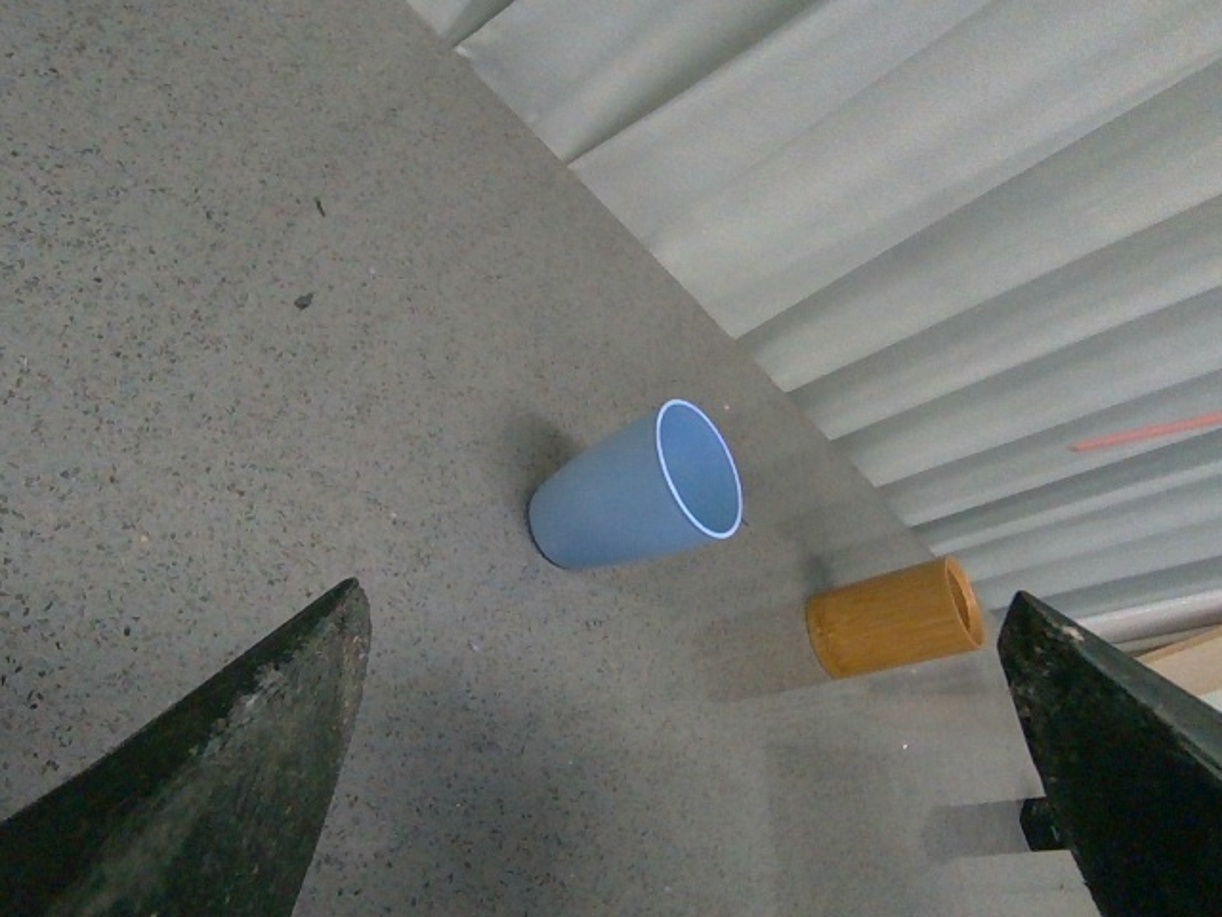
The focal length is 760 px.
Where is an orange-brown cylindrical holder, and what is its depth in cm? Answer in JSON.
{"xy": [896, 616], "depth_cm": 62.8}
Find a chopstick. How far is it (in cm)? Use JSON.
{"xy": [1146, 432], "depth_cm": 86.1}
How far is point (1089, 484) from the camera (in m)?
0.93
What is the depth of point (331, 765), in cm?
9.0
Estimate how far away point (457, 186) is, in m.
0.50
